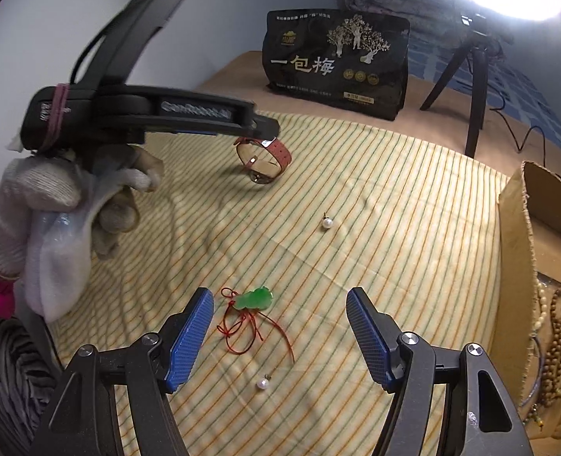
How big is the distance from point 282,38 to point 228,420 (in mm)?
478

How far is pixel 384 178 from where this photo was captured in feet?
0.74

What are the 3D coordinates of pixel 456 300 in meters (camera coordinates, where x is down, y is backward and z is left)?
(0.057, -0.147, -0.140)

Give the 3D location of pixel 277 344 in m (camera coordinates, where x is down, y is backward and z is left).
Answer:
(0.083, -0.158, 0.002)

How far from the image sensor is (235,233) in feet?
0.71

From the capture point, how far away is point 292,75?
0.34 m

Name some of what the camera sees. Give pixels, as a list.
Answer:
- red cord (253, 321)
- strap (263, 156)
- cardboard box (534, 219)

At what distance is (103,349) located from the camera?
167 millimetres

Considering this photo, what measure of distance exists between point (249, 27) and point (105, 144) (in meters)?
0.63

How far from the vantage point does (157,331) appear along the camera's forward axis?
0.17 m

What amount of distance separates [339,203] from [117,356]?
0.673 feet

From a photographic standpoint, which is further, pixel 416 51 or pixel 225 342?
pixel 416 51

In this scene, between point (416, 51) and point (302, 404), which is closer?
point (302, 404)

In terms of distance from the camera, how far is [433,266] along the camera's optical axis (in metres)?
0.17

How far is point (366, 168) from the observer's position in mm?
238

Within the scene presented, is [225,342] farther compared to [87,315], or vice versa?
[87,315]

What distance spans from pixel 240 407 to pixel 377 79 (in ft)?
1.26

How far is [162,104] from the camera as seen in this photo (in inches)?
3.50
